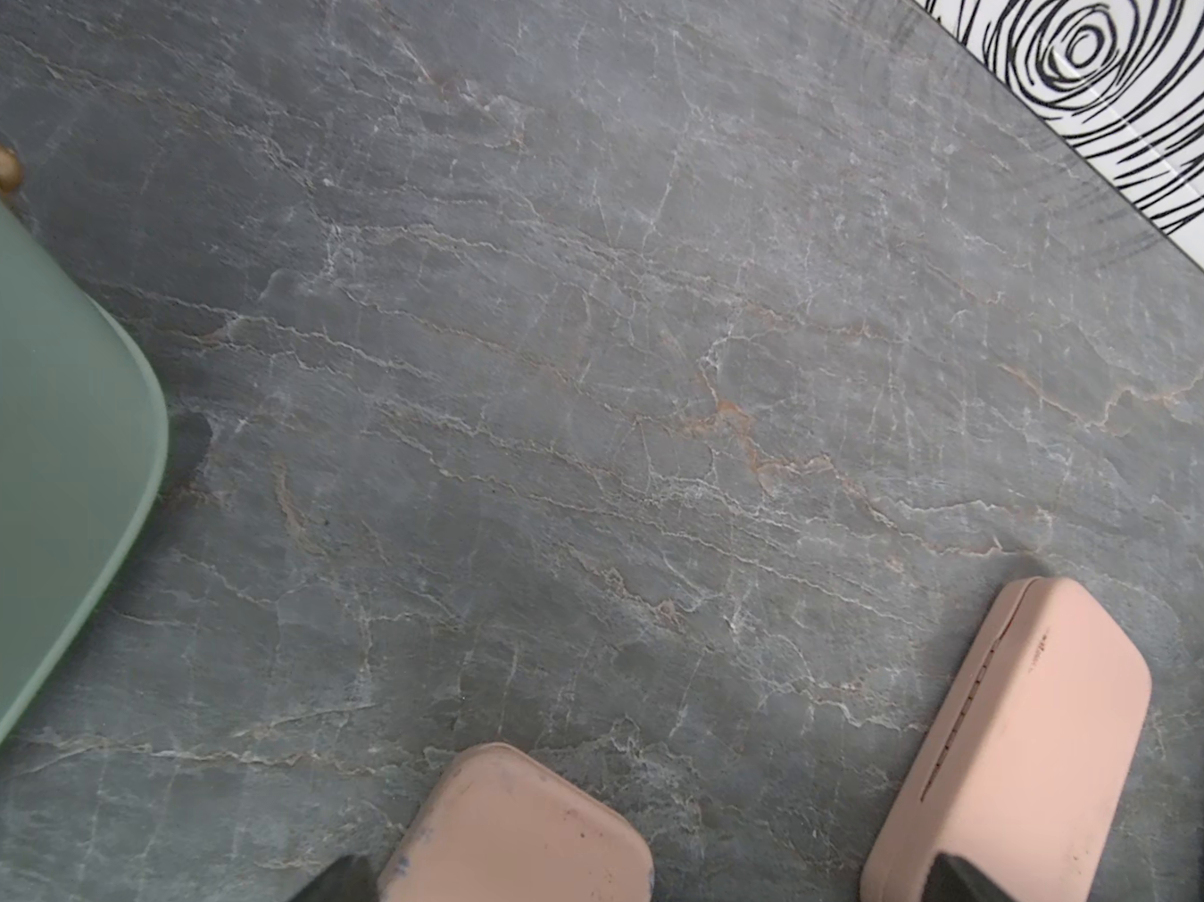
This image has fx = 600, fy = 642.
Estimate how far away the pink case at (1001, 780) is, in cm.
23.0
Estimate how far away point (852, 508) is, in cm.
26.2
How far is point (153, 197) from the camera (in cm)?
18.7
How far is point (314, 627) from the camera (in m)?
0.181
